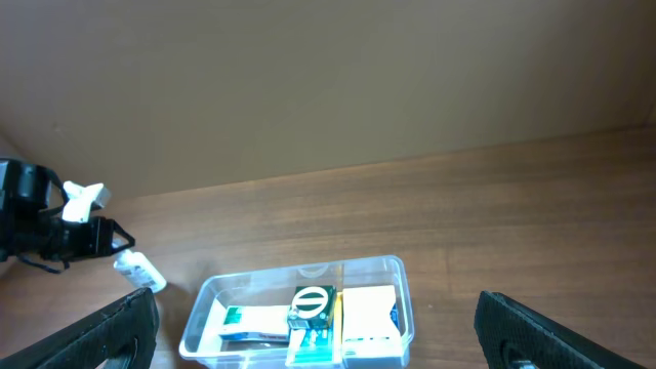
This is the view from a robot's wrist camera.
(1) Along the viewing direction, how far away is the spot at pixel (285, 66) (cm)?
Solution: Estimated at 69.7 cm.
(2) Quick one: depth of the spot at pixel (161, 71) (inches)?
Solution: 28.8 in or so.
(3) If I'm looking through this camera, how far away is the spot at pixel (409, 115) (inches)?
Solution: 29.2 in, roughly.
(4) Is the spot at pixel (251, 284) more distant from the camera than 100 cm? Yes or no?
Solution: no
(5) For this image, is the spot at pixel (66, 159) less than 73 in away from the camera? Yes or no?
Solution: yes
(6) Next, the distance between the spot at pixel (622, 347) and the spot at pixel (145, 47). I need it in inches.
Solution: Somewhere around 37.1 in.
